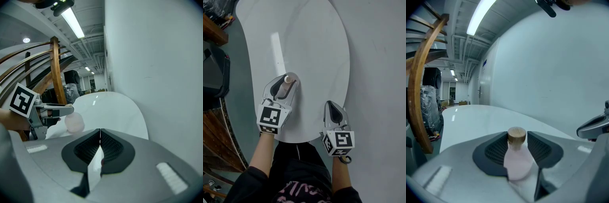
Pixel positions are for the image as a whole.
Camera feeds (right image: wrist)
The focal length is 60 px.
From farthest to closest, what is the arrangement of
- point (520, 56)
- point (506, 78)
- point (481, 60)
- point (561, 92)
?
1. point (481, 60)
2. point (506, 78)
3. point (520, 56)
4. point (561, 92)

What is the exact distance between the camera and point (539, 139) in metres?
0.06

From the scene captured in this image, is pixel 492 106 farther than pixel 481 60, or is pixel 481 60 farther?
pixel 481 60

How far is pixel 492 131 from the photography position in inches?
10.01

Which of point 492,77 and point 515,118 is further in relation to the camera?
point 492,77

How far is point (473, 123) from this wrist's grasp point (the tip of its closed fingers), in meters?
0.31

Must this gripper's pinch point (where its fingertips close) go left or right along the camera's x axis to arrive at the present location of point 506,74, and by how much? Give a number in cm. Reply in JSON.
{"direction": "left", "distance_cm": 4.2}

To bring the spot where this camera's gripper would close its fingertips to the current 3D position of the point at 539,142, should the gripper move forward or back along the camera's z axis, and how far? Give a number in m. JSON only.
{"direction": "back", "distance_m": 0.045}

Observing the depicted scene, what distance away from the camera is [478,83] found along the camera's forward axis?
5.614 feet

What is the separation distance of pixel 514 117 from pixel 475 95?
2254 millimetres

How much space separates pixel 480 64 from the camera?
1.87 meters

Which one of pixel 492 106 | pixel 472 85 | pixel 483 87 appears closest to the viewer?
pixel 492 106

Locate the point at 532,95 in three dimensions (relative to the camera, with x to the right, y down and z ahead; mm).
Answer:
(190, -51, 427)

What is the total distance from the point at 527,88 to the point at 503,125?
0.33 meters

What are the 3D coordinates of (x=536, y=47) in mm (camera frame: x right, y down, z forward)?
(231, -463, 365)

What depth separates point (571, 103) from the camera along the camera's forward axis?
0.23 metres

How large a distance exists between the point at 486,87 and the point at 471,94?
2.27 metres

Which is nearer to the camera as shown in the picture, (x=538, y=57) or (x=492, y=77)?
(x=538, y=57)

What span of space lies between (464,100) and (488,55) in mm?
3940

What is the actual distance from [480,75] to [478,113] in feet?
5.12

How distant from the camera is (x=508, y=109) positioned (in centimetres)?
65.4

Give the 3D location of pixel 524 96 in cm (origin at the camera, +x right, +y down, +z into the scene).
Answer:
(14.1, -4.6, 48.9)

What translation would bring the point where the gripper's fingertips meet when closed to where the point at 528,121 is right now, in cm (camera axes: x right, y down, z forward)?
(10.9, 7.6, 25.2)

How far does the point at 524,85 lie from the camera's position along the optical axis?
19.05 inches

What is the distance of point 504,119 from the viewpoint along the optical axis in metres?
0.40

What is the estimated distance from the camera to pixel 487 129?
26.5 cm

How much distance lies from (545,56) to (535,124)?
483 millimetres
